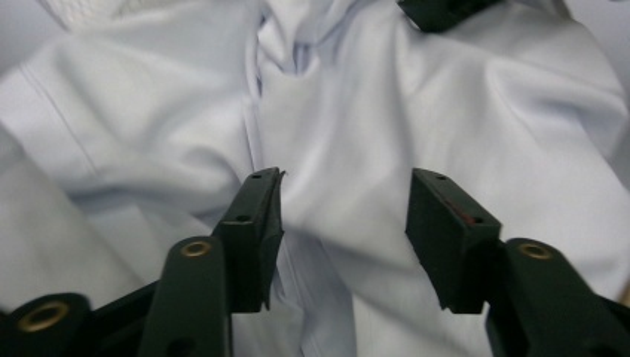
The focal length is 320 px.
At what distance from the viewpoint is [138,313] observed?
6.3 cm

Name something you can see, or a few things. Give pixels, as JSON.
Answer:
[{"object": "garment", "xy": [335, 112]}]

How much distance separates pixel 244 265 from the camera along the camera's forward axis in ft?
0.24

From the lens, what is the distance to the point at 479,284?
0.07 m

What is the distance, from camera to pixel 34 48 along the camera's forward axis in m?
0.22

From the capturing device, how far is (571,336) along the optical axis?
46mm
